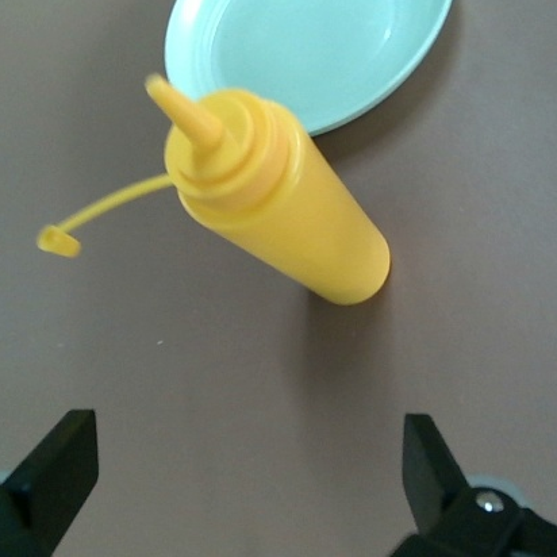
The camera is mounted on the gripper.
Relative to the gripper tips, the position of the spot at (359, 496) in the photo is lower.
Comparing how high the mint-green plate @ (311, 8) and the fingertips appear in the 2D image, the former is higher.
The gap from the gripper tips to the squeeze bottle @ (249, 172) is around 3.1 inches.
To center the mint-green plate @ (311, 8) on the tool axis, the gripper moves 1.1 inches to the right and 7.5 inches up.
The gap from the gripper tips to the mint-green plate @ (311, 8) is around 11.3 inches.
